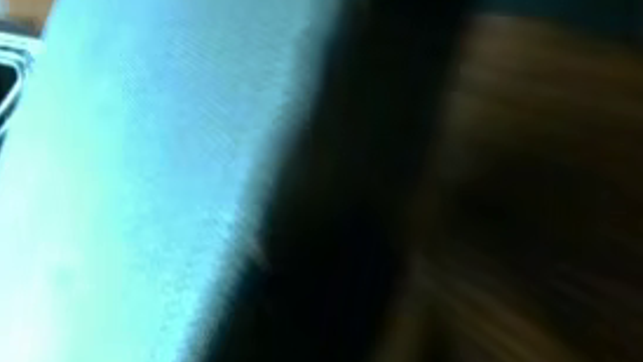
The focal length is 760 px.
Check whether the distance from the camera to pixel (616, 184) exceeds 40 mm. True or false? True.
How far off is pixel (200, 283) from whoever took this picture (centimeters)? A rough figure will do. 8 cm.
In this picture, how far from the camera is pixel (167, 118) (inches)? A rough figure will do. 4 in.
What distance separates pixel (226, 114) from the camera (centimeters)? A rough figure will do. 9 cm.
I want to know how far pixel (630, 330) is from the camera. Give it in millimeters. 96 mm.
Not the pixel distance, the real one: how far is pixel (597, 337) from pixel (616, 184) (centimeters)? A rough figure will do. 2 cm.
